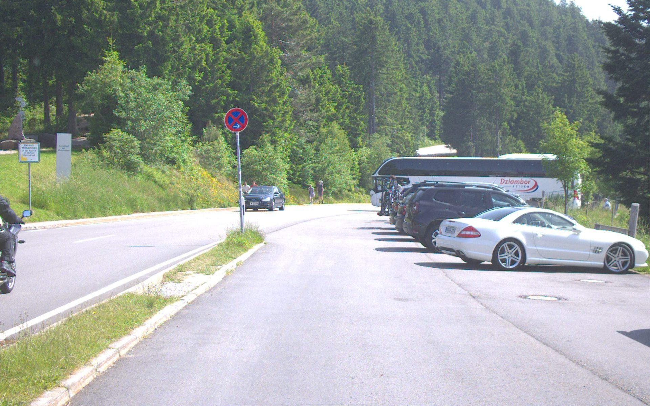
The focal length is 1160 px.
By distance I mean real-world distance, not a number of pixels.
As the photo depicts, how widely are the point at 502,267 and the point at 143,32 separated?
5917 cm

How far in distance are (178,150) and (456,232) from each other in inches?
2036

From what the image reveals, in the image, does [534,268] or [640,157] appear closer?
[534,268]

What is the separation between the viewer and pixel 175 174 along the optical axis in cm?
6955

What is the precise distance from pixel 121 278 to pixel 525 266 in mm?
8785

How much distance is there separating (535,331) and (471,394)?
4.35 m

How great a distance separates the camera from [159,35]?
260ft

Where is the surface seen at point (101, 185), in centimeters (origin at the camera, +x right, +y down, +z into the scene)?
(-1038, -63, 5429)

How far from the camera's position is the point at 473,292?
17941 millimetres

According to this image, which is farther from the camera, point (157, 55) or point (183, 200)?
point (157, 55)

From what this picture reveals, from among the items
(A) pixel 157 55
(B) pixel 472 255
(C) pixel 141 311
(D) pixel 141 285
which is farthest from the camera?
(A) pixel 157 55

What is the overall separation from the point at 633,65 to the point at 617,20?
178 cm

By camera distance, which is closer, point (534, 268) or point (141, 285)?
point (141, 285)

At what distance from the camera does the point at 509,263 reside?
23263 millimetres

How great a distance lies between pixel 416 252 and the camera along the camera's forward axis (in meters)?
27.2

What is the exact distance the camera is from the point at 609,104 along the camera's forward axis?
37.8 m

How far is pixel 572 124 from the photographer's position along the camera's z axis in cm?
4427

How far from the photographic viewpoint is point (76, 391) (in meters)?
8.13

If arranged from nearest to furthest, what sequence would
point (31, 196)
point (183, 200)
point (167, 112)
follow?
point (31, 196)
point (183, 200)
point (167, 112)

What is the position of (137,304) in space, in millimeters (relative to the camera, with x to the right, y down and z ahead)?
(-2228, 1260, 13956)

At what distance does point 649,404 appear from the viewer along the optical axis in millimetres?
8426

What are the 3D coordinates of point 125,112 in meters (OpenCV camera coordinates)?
(-11.60, -5.04, 68.14)

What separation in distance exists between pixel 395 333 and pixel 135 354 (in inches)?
125
